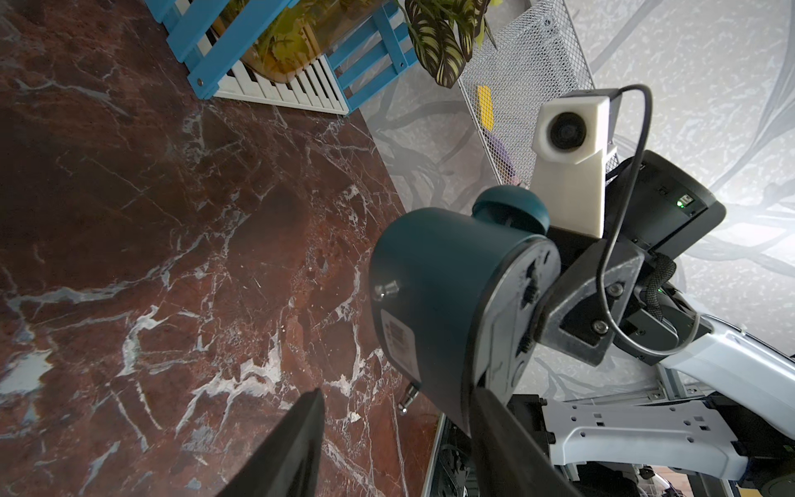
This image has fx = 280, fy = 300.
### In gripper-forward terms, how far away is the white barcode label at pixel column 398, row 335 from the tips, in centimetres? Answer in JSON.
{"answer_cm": 2.5}

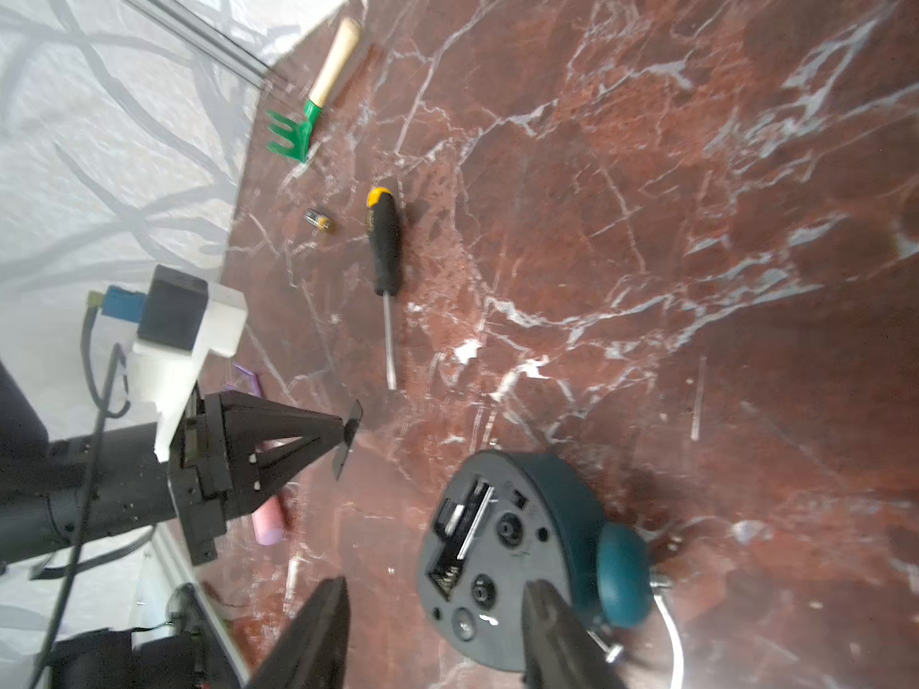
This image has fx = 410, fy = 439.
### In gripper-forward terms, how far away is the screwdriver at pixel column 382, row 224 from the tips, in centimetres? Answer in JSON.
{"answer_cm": 28.0}

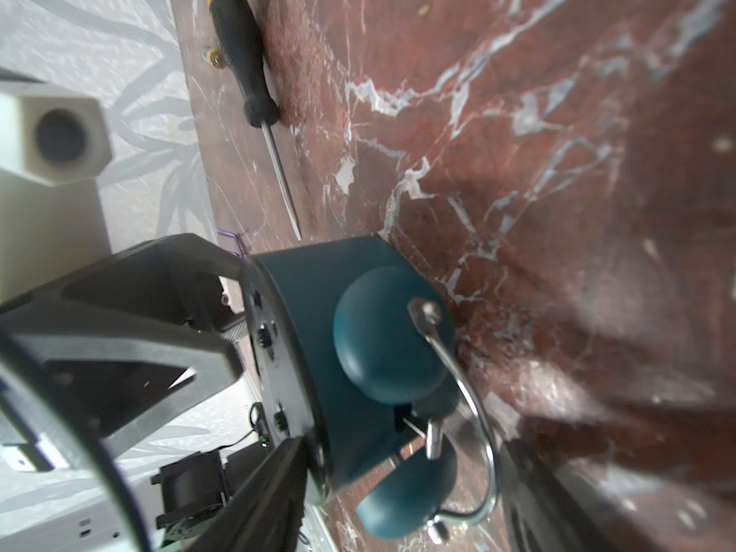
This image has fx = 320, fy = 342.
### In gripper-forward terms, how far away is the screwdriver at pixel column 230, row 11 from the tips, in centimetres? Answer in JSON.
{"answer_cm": 17.6}

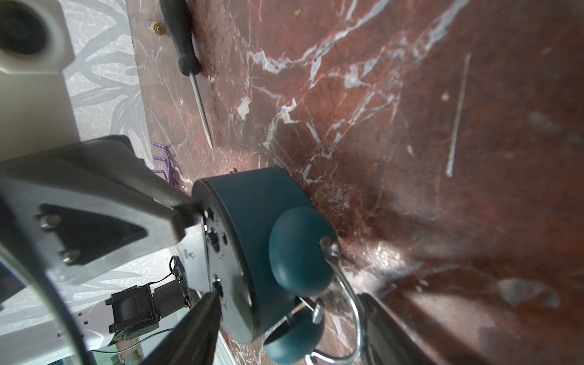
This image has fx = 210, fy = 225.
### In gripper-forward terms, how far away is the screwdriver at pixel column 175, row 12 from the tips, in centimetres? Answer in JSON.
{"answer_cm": 17.9}

